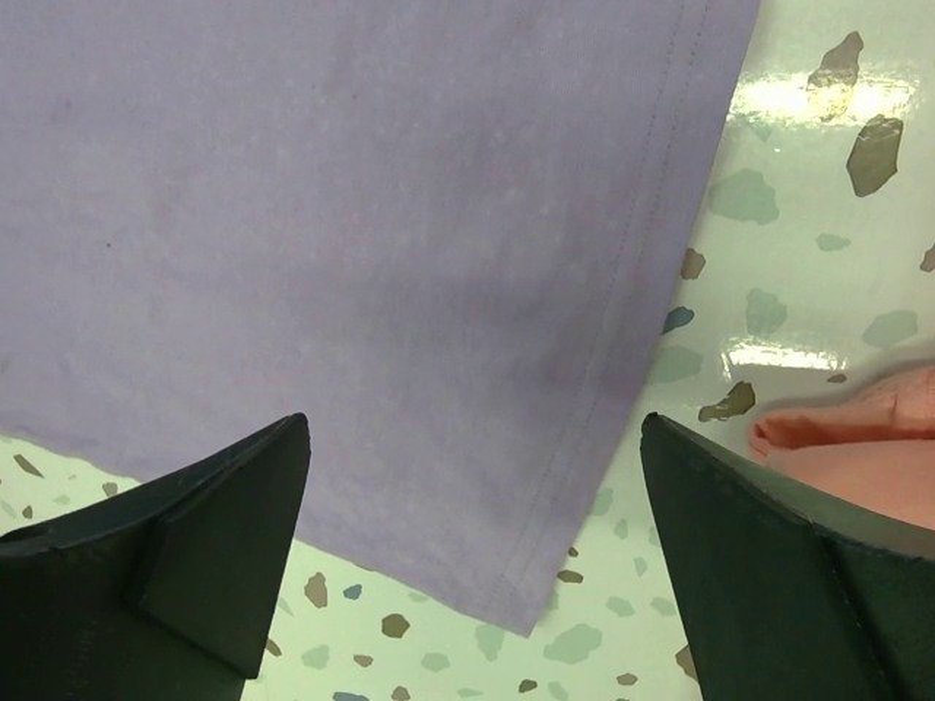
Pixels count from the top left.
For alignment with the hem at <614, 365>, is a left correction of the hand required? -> no
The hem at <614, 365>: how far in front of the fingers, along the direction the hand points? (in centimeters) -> Something like 3.9 cm.
